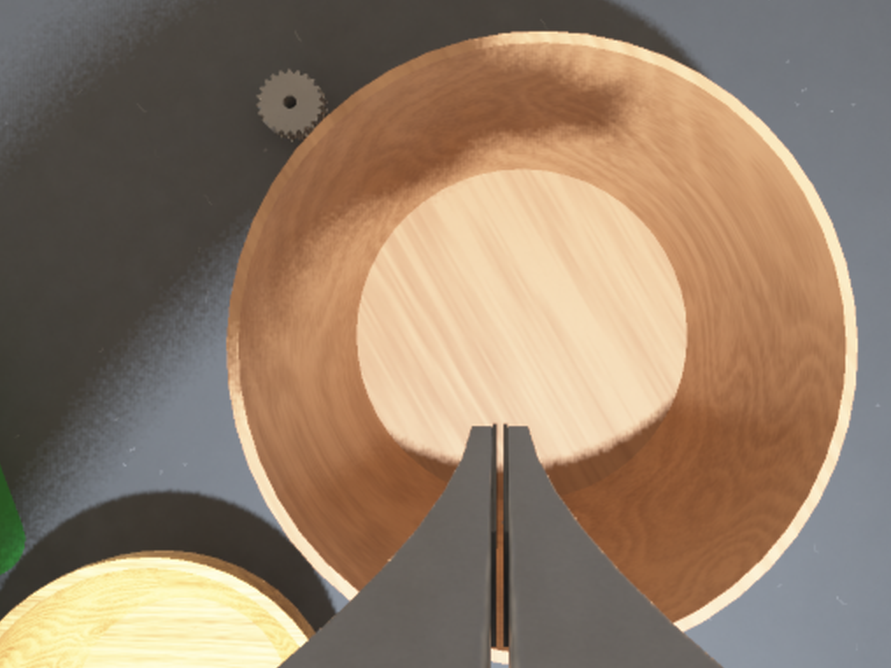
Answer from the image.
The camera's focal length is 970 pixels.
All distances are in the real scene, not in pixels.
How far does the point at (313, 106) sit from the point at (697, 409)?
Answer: 21.1 centimeters
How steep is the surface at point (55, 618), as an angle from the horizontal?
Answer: 60°
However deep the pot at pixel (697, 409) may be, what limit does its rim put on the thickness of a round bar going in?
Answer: 18.8 centimeters
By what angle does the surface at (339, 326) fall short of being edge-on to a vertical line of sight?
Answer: 12°
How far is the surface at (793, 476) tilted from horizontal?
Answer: 86°
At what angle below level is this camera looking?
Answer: 88°
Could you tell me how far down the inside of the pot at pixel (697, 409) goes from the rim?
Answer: 13.4 centimeters
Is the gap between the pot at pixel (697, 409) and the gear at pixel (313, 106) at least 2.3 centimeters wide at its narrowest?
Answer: Yep
